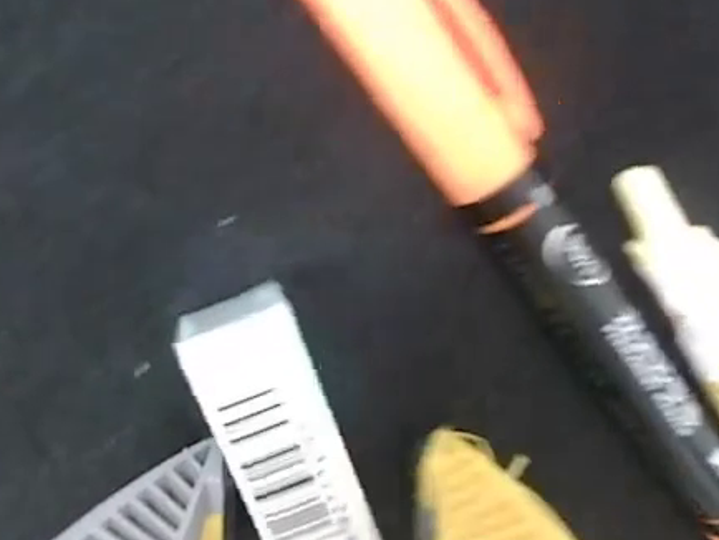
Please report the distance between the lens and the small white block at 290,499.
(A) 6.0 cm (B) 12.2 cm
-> B
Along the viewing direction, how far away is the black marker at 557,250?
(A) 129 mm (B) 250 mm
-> A
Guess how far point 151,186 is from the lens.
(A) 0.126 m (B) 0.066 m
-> A
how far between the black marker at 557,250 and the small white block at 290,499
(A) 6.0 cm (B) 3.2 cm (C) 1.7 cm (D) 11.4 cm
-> A
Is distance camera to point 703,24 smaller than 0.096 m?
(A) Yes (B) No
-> B
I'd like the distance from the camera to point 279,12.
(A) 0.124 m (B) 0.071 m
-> A
